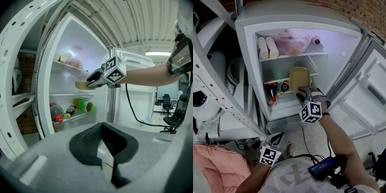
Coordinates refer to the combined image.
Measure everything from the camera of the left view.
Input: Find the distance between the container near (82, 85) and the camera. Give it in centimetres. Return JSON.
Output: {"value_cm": 29.3}
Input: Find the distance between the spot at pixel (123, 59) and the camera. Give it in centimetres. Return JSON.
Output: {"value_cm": 38.3}
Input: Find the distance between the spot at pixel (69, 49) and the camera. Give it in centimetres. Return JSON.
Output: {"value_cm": 40.3}
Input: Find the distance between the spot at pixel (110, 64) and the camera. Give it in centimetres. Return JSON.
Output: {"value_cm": 18.0}
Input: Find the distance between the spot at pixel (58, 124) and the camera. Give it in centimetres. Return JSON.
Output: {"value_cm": 26.8}
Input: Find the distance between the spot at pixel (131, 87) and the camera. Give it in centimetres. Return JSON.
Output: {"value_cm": 43.2}
